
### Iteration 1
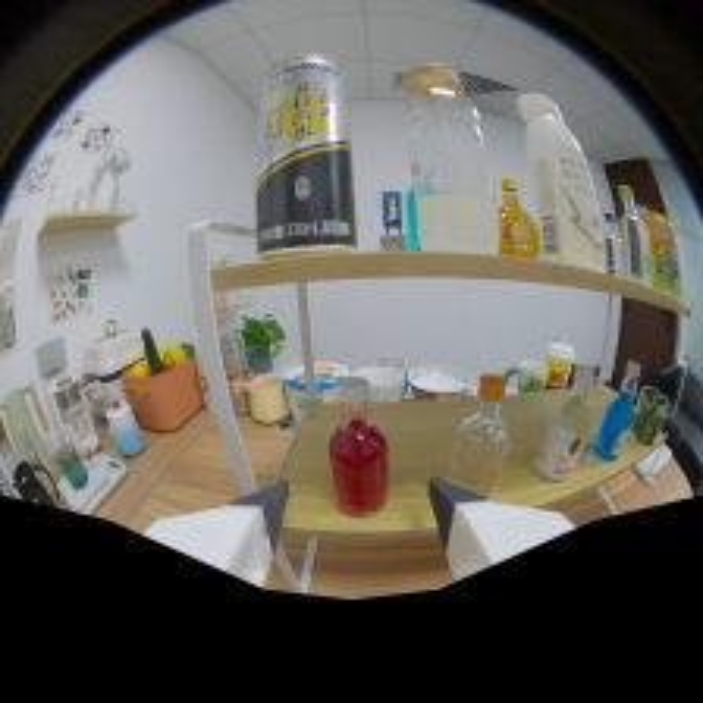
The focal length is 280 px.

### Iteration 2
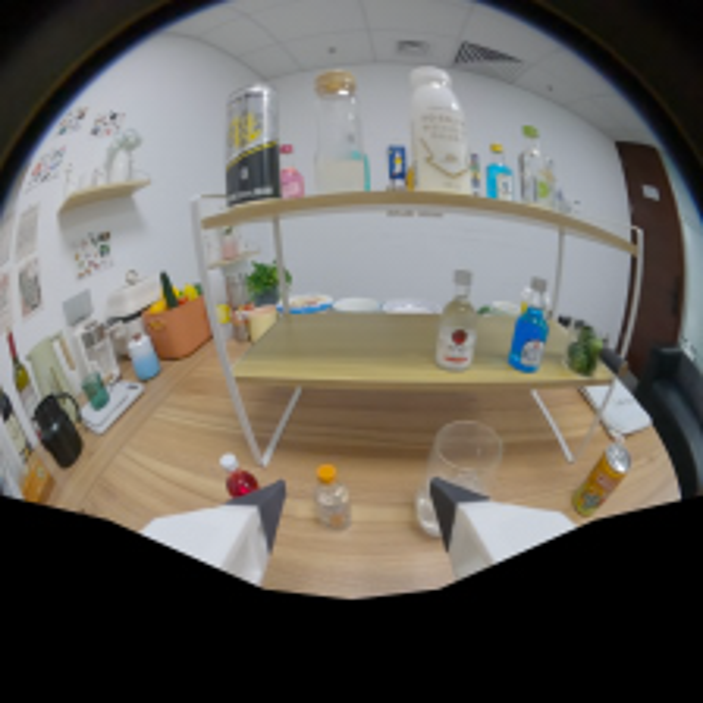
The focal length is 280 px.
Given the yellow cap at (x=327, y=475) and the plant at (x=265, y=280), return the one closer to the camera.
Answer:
The yellow cap.
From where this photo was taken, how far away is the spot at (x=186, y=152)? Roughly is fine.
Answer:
0.86 metres.
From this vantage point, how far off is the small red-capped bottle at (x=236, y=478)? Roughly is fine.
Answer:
0.25 metres.
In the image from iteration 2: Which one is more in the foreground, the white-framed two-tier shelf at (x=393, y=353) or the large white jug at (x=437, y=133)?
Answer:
The large white jug.
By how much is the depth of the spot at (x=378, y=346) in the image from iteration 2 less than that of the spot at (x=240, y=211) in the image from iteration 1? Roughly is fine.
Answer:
1.22 metres.
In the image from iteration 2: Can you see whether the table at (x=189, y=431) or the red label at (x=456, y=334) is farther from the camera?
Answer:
The table.
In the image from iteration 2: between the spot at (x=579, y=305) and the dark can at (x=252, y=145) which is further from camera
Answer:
The spot at (x=579, y=305).
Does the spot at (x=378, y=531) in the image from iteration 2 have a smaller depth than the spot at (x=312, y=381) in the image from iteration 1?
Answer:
Yes.
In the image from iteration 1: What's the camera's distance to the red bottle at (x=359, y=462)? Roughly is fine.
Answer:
0.15 metres.
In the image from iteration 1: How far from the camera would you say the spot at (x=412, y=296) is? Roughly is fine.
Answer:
1.88 metres.
